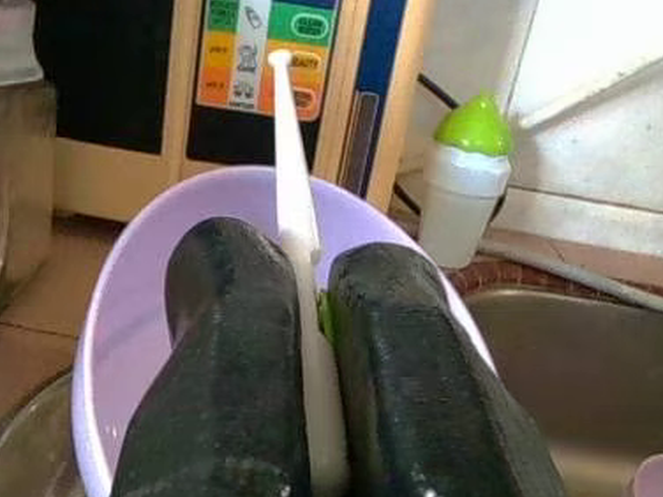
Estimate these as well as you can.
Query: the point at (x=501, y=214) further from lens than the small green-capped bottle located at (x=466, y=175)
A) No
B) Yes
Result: B
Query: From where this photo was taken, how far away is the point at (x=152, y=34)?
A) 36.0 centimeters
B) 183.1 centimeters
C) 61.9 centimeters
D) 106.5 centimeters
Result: A
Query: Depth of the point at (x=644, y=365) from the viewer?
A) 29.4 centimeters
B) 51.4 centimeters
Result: B
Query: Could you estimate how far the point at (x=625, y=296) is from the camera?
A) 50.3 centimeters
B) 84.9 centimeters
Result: A
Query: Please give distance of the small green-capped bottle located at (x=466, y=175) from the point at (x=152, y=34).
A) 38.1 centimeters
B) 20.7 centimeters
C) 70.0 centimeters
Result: B
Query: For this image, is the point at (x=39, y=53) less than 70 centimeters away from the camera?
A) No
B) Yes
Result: B
